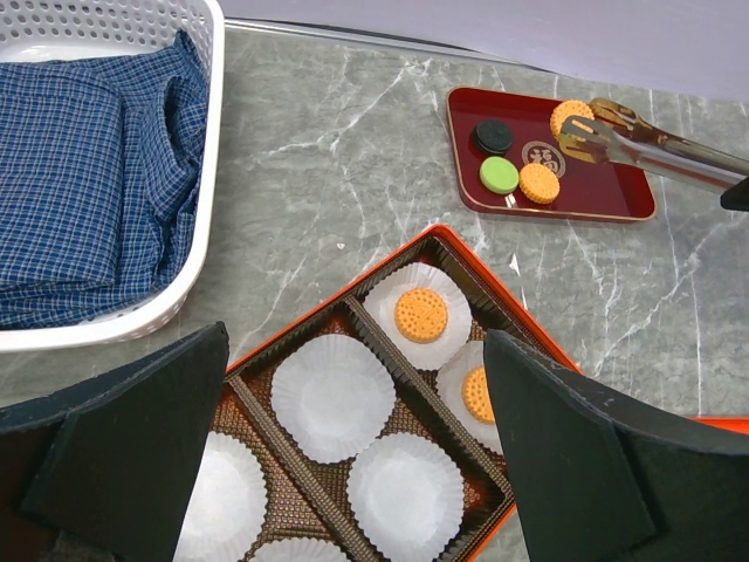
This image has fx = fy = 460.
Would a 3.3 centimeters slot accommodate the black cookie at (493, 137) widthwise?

No

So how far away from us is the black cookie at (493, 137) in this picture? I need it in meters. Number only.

0.511

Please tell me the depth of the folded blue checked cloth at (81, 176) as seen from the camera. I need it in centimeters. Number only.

35.1

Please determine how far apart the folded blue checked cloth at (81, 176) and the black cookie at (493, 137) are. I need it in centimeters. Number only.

40.3

